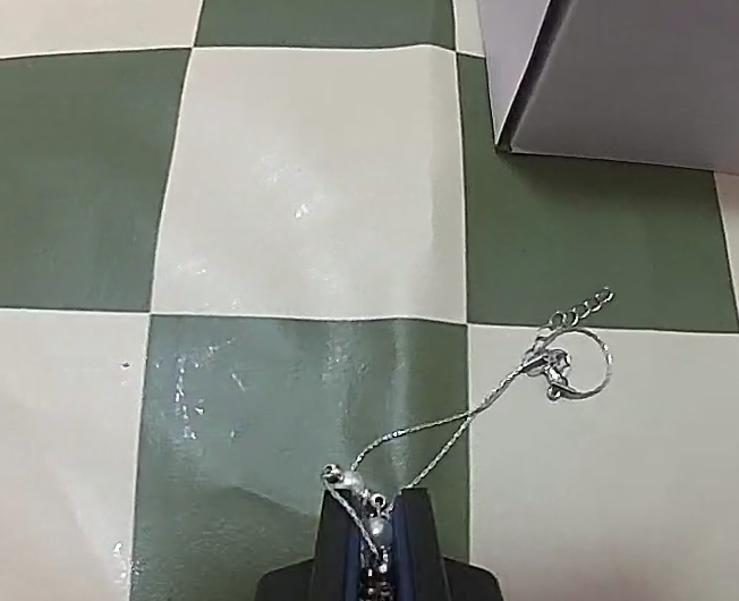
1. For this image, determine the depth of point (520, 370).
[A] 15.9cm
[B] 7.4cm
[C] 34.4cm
[A] 15.9cm
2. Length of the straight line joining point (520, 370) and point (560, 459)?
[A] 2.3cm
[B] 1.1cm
[A] 2.3cm
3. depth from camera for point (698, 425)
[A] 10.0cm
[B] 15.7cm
[B] 15.7cm
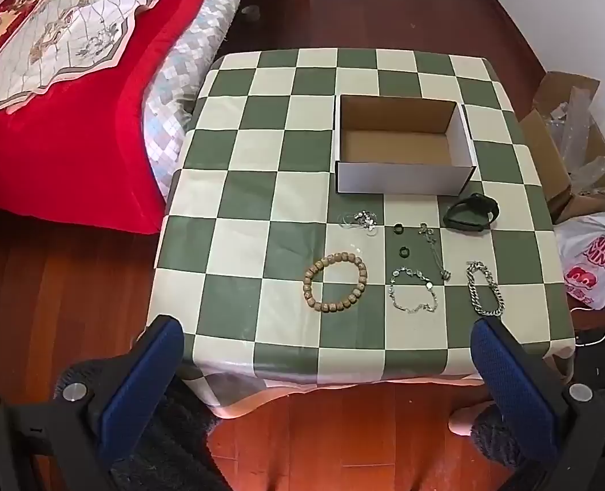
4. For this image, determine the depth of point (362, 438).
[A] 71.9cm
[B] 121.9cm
[A] 71.9cm
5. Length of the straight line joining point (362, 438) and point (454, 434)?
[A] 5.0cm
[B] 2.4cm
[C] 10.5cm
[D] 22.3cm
[D] 22.3cm
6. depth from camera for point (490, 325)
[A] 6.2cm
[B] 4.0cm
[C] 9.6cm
[C] 9.6cm
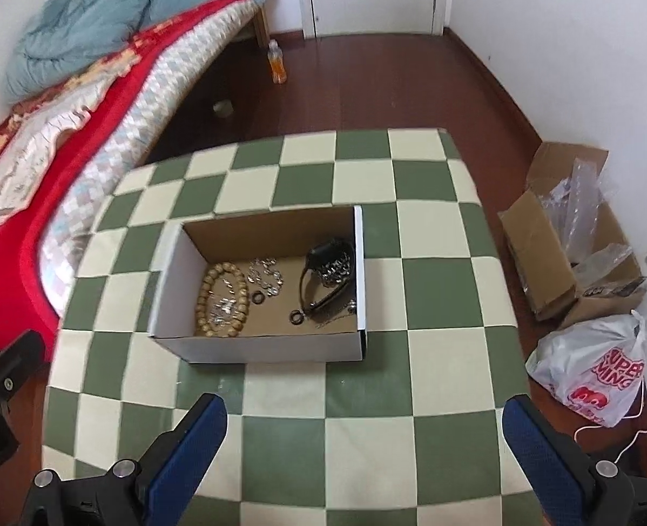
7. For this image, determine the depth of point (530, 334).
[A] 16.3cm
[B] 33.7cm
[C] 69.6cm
[C] 69.6cm
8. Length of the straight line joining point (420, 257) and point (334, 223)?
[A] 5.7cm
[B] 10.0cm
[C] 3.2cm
[B] 10.0cm
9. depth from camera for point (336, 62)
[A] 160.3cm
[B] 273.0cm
[A] 160.3cm
